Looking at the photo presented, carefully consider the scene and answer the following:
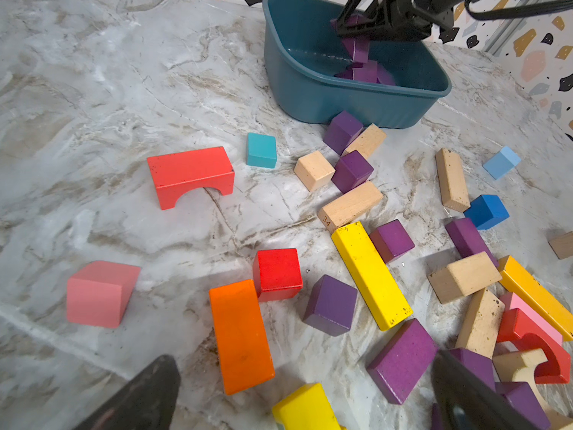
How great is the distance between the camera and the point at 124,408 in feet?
0.23

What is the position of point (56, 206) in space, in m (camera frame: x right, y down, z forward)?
(-0.162, -0.006, 0.194)

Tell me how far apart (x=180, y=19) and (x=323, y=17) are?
18.5 centimetres

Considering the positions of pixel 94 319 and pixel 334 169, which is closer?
pixel 94 319

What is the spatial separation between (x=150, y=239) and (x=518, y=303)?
339 mm

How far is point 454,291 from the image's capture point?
216 millimetres

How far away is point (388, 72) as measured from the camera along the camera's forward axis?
1.273ft

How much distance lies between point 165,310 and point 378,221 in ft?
0.66

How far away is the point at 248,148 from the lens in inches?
9.62

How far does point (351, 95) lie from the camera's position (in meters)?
0.27

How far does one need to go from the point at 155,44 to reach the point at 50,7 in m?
0.10

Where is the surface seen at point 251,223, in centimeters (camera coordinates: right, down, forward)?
(-2.9, 0.7, 22.3)

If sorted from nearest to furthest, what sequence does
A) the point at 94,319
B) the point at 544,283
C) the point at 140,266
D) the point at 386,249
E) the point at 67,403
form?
the point at 67,403
the point at 94,319
the point at 140,266
the point at 386,249
the point at 544,283

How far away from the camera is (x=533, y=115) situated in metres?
0.51

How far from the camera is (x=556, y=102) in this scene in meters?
0.53

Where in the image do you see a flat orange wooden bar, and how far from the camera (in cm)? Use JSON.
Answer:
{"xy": [238, 336], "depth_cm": 15.6}

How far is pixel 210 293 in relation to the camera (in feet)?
0.55

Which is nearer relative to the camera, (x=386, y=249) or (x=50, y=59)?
(x=386, y=249)
